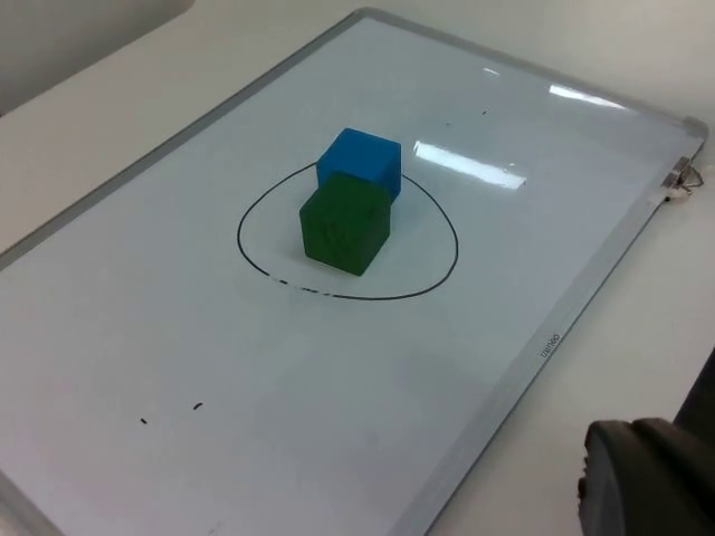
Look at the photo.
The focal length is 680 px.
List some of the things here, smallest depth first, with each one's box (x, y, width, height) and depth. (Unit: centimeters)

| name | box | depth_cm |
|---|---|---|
| whiteboard | [0, 10, 706, 526] | 46.8 |
| green cube | [299, 173, 92, 103] | 47.4 |
| blue cube | [316, 128, 85, 73] | 51.8 |

